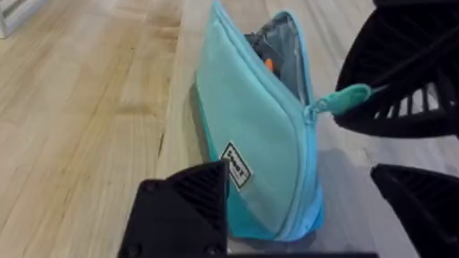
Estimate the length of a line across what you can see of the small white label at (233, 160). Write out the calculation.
True span ≈ 3.1 cm
Endpoints: (225, 147), (245, 181)
Span in pixels = sqrt((245 - 225)^2 + (181 - 147)^2) = 39 px
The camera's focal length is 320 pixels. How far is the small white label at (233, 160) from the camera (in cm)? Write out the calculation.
Distance = focal length * true span / span in pixels = 320 * 3.1 / 39 = 25.4 cm
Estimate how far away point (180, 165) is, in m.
0.281
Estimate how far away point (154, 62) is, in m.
0.378
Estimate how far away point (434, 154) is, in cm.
36.3
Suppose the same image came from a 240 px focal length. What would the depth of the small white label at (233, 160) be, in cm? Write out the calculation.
Distance = focal length * true span / span in pixels = 240 * 3.1 / 39 = 19.1 cm
